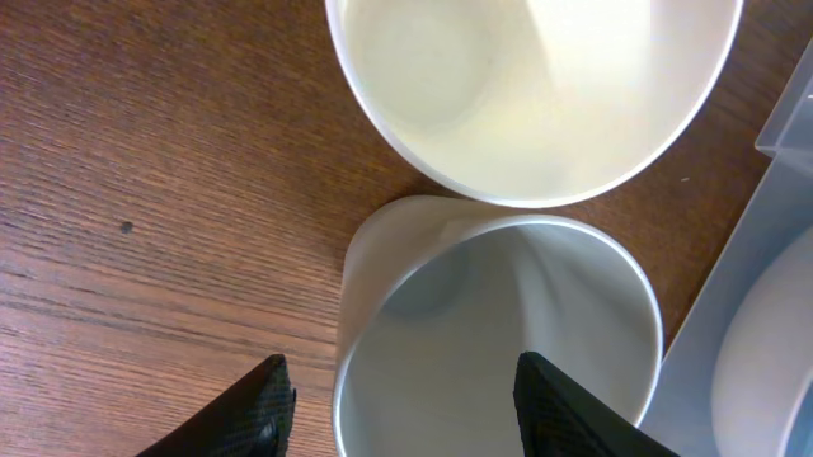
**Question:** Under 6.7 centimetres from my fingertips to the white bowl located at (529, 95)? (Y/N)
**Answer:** N.

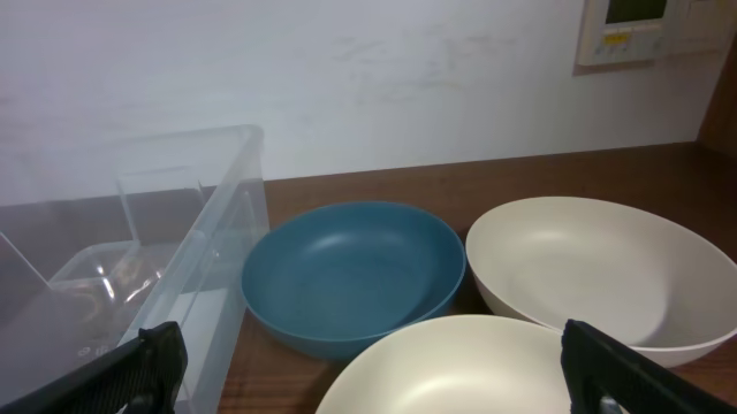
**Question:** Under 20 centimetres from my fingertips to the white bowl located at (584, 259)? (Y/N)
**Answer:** N.

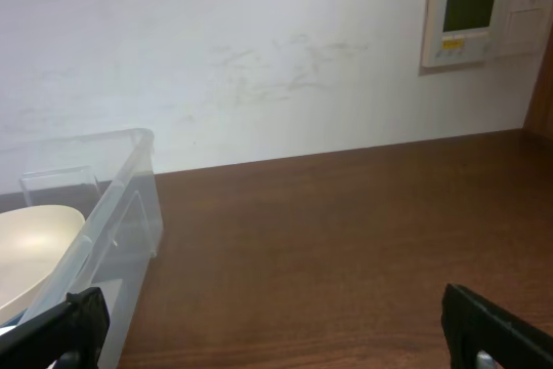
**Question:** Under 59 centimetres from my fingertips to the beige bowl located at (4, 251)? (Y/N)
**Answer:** Y.

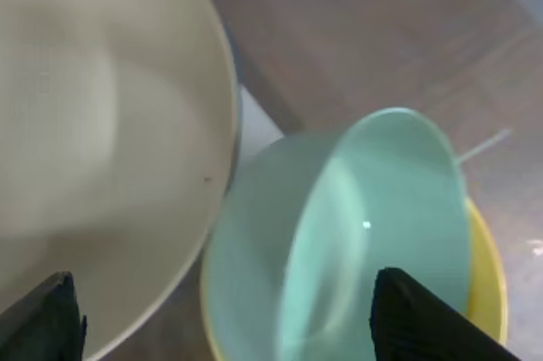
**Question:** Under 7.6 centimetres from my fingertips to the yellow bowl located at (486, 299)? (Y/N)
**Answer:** N.

